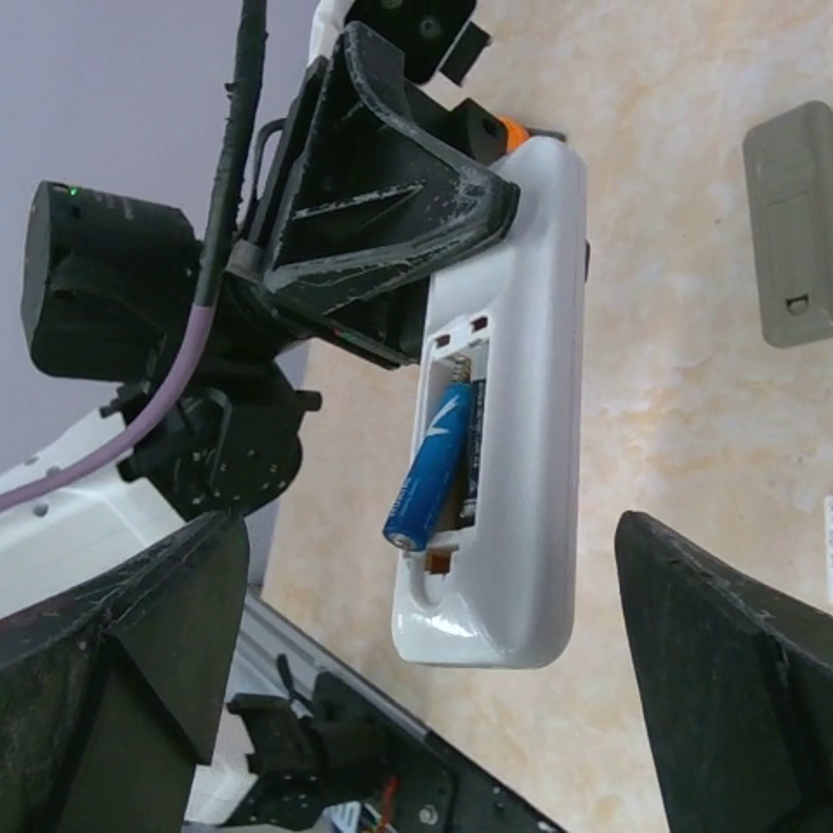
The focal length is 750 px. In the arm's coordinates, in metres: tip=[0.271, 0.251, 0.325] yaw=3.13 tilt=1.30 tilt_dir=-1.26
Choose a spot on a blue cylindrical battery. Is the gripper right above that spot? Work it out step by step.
Blue cylindrical battery: at (438, 455)
Where the gripper would land: (481, 532)
Gap right in the image ≈ -0.013 m
Gap up in the image ≈ 0.019 m
Image right, in the arm's axes = (cos(yaw), sin(yaw)) = (cos(3.13), sin(3.13)) = (-1.000, 0.012)
Image up, in the arm's axes = (-sin(yaw), cos(yaw)) = (-0.012, -1.000)
Move = gap right × image right + gap up × image up = -0.013 × (-1.000, 0.012) + 0.019 × (-0.012, -1.000) = (0.013, -0.019) m
Goal = tip + move = (0.271, 0.251) + (0.013, -0.019) = (0.284, 0.232) m
Distance to move = √(0.013² + (-0.019)²) = 0.023 m
Lined up (within 0.02 m)? 0.023 ≥ 0.02, so no
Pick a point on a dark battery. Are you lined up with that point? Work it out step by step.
Dark battery: at (479, 382)
Where the gripper would land: (481, 532)
Gap right in the image ≈ -0.004 m
Gap up in the image ≈ 0.036 m
Image right, in the arm's axes = (cos(yaw), sin(yaw)) = (cos(3.13), sin(3.13)) = (-1.000, 0.012)
Image up, in the arm's axes = (-sin(yaw), cos(yaw)) = (-0.012, -1.000)
Move = gap right × image right + gap up × image up = -0.004 × (-1.000, 0.012) + 0.036 × (-0.012, -1.000) = (0.004, -0.036) m
Goal = tip + move = (0.271, 0.251) + (0.004, -0.036) = (0.275, 0.215) m
Distance to move = √(0.004² + (-0.036)²) = 0.036 m
Lined up (within 0.02 m)? 0.036 ≥ 0.02, so no
